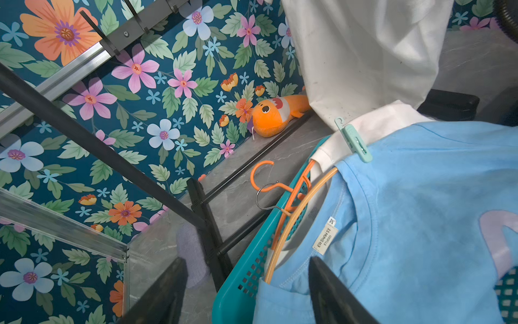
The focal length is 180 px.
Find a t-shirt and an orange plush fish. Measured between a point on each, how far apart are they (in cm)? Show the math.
T-shirt: at (421, 251), depth ≈ 17.6 cm
Orange plush fish: at (274, 111), depth ≈ 51.8 cm
Offset in the image plane ≈ 24.0 cm
Depth offset = 51.8 − 17.6 = 34.2 cm
Straight-line distance = √(offset in the image plane² + depth offset²) = √(24.0² + 34.2²) = 41.8 cm
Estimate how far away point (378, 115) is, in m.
0.295
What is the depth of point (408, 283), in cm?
16.9
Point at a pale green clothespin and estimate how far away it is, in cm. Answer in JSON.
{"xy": [353, 138], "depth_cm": 26.6}
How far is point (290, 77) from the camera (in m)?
0.638
